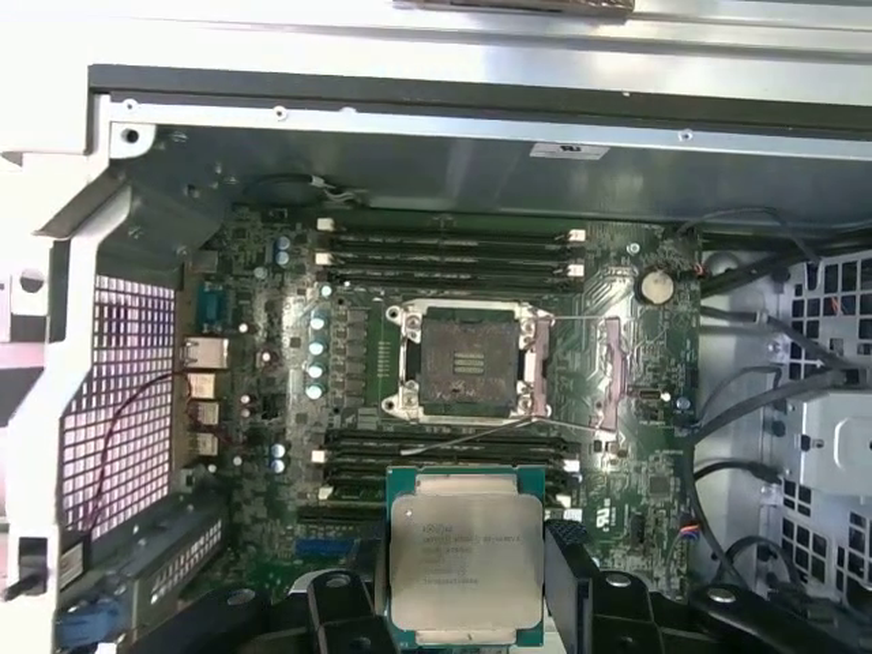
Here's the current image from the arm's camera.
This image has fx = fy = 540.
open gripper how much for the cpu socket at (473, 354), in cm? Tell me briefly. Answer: The estimated width of the cpu socket at (473, 354) is 8.7cm.
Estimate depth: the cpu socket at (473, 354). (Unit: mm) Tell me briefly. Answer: In camera coordinates, the cpu socket at (473, 354) has a depth of 330mm.
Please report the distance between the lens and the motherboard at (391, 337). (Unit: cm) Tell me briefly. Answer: From the lens, the motherboard at (391, 337) is about 33.2cm away.
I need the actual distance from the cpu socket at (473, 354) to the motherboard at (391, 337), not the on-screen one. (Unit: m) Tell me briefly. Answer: Going straight from the cpu socket at (473, 354) to the motherboard at (391, 337) covers 0.051m.
